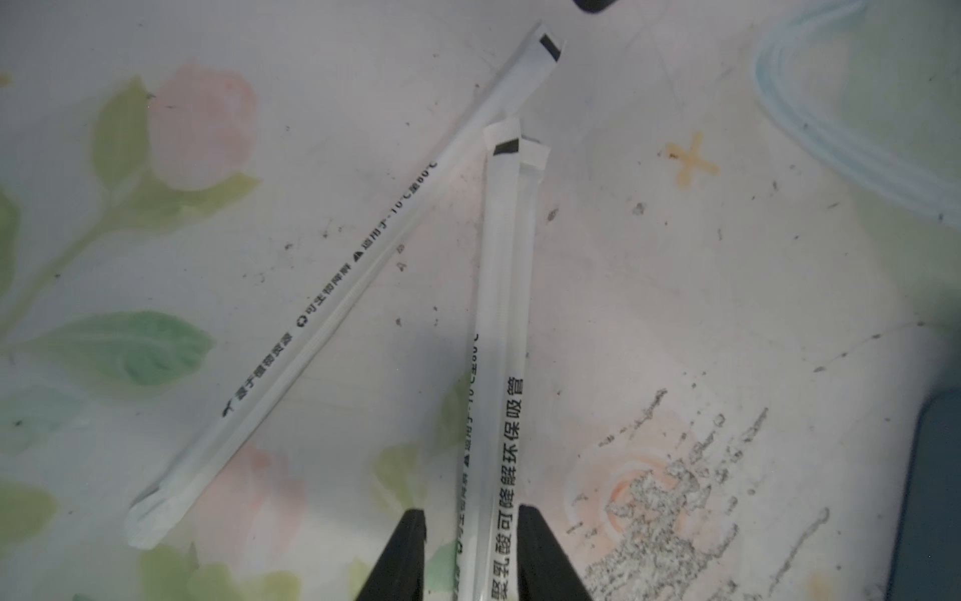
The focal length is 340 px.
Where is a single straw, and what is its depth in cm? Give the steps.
Pixel: (338, 312)
Endpoints: (129, 543), (555, 39)
Size in the image = sqrt((555 - 129)**2 + (543 - 39)**2) = 660 px
Physical size ~ 23.5 cm
Distance from the camera = focal length * physical size / size in the image = 340 * 23.5 / 660 = 12.1 cm
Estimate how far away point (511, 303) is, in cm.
13.0
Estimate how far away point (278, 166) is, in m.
0.125
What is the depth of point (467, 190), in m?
0.131
